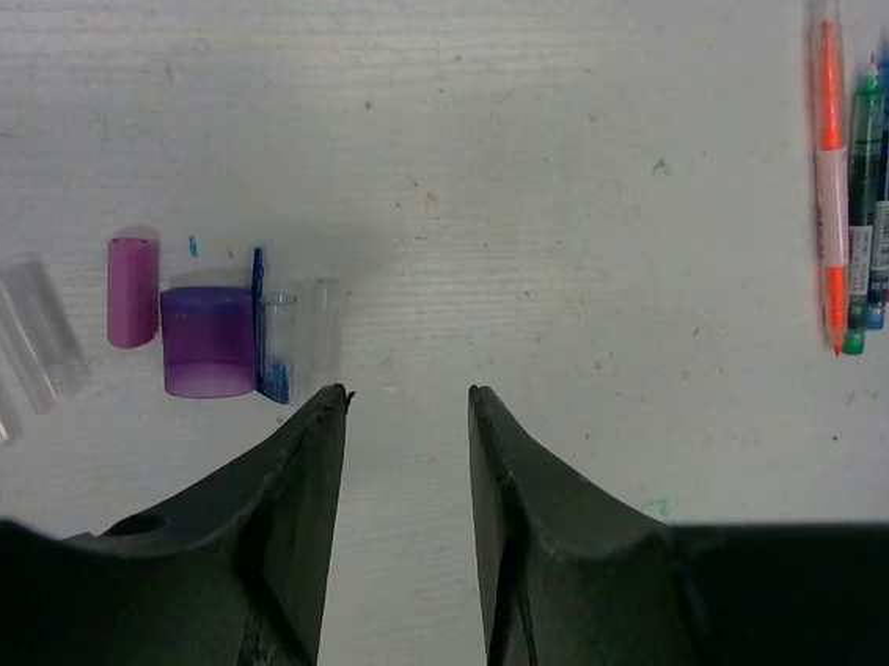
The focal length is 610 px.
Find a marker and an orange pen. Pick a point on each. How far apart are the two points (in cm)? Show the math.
Marker: pixel (867, 107), depth ≈ 22.9 cm
Orange pen: pixel (828, 77), depth ≈ 22.0 cm
Gap in the image plane ≈ 2.2 cm
Depth gap = 22.9 - 22.0 = 0.9 cm
Straight-line distance = √(gap in the image plane² + depth gap²) = √(2.2² + 0.9²) = 2.4 cm
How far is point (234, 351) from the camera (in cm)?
18.1
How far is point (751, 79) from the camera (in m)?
0.218
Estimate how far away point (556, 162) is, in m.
0.206
